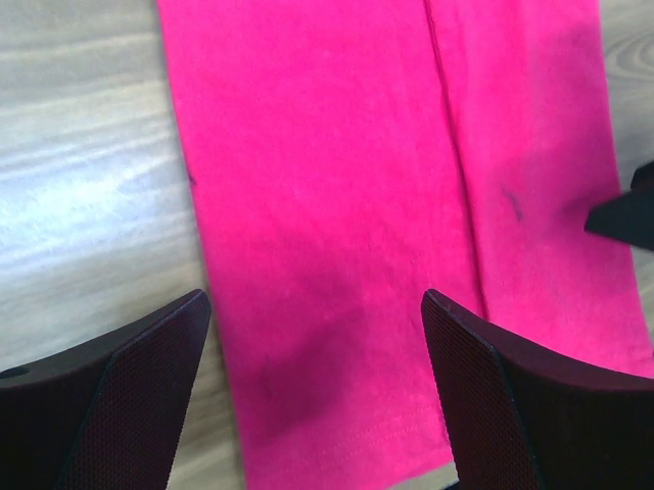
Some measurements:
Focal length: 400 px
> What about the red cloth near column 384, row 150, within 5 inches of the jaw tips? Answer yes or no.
yes
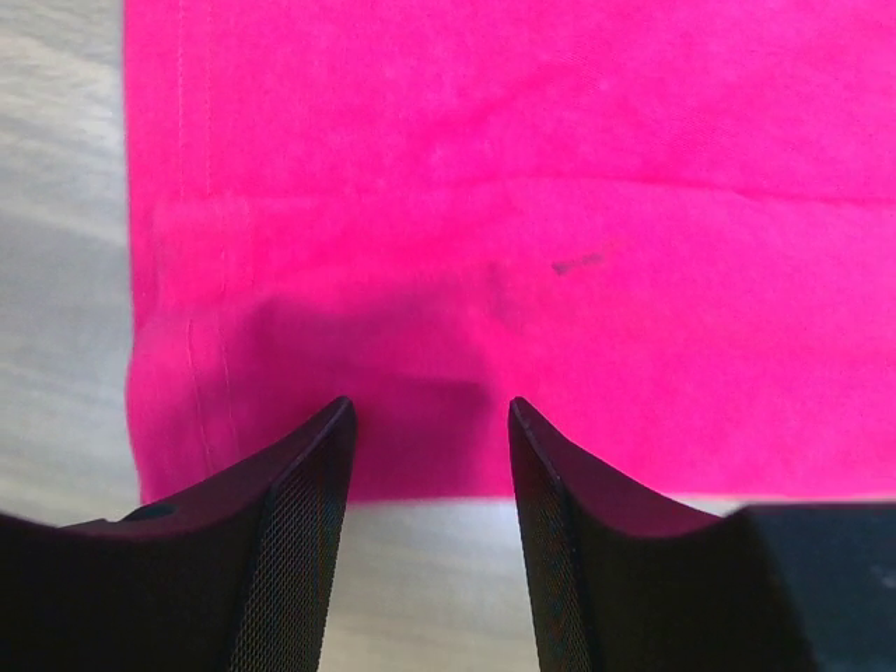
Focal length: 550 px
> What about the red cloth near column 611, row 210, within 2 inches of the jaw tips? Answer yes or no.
no
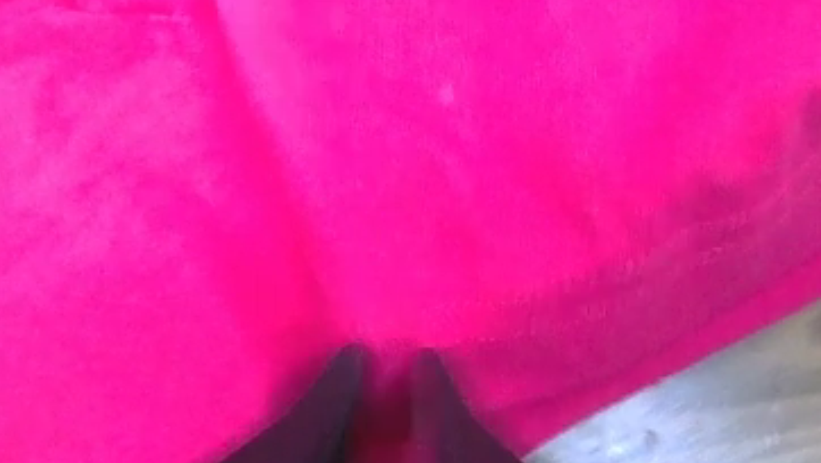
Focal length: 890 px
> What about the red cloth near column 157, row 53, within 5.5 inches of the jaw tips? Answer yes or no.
yes
